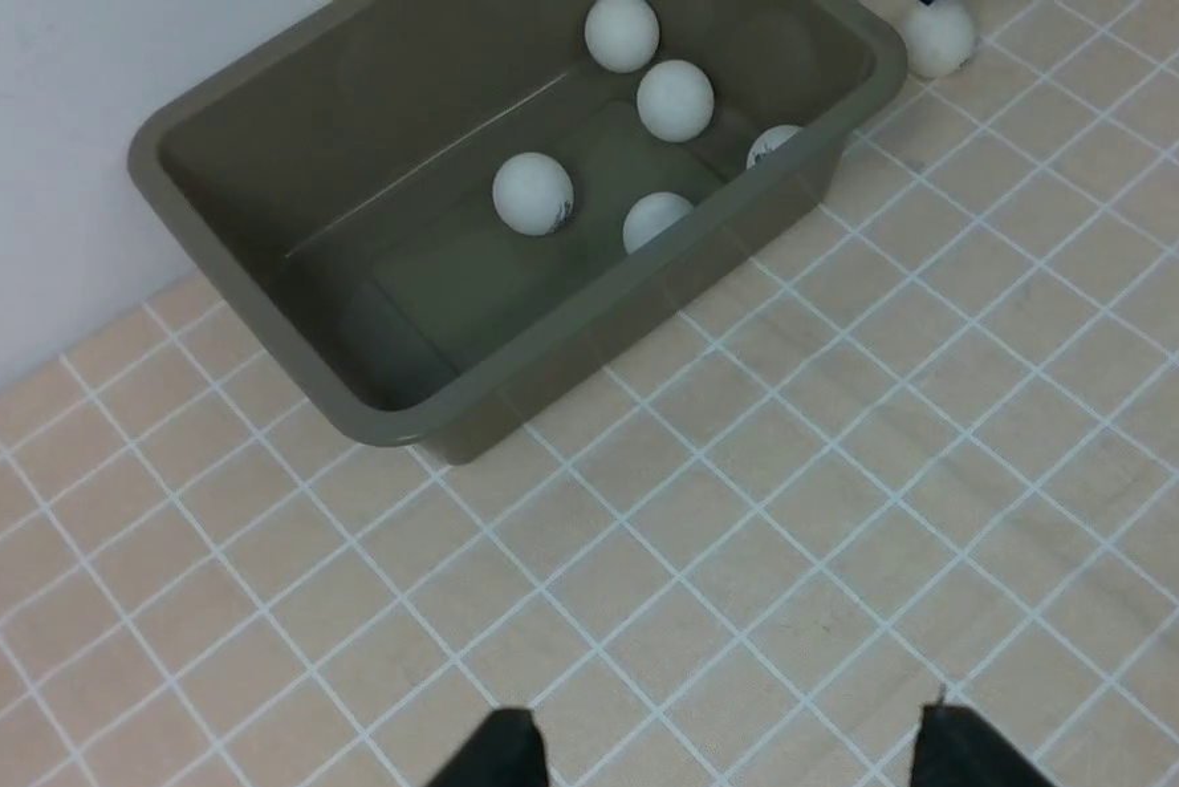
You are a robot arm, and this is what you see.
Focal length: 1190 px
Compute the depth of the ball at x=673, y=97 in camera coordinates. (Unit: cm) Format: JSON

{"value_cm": 60.8}

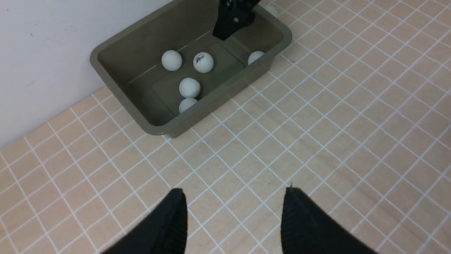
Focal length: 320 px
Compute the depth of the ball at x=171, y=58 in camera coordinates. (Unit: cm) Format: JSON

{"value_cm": 61.7}

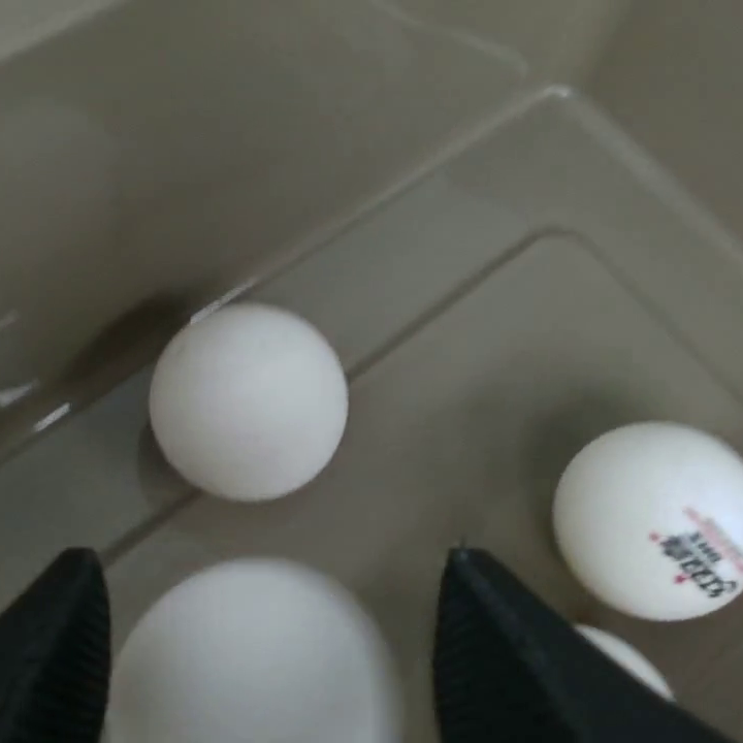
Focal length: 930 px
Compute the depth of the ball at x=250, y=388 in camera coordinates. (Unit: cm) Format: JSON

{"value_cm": 17.9}

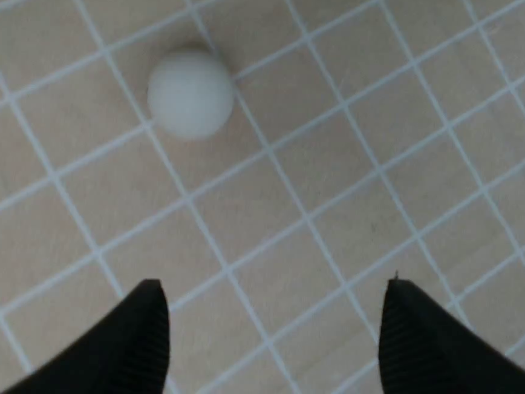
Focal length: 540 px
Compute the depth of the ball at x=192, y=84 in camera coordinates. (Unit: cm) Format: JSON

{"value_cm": 23.6}

